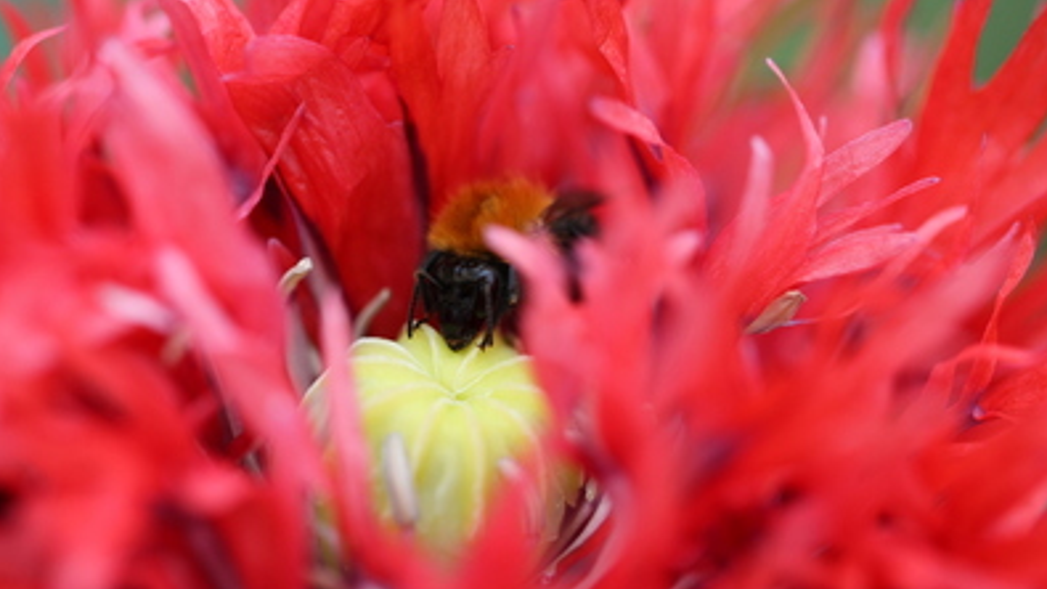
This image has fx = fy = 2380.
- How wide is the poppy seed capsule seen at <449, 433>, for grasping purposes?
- 1.7 cm.
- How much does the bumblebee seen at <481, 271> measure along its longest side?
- 1.6 cm.
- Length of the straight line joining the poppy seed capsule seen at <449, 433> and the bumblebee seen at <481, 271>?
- 1.5 cm.
